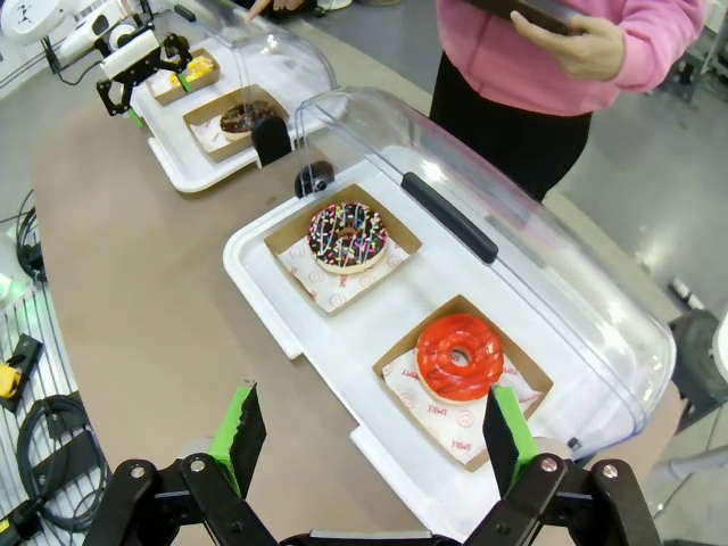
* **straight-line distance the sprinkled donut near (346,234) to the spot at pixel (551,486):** 0.41m
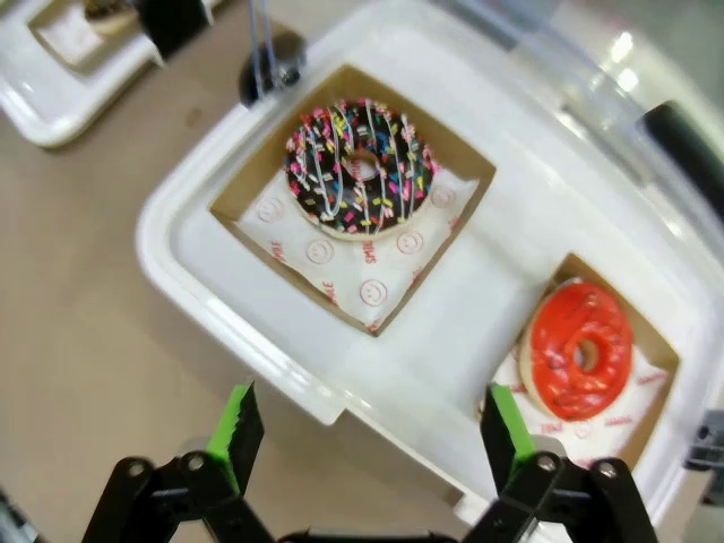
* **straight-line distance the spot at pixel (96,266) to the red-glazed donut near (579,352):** 0.35m
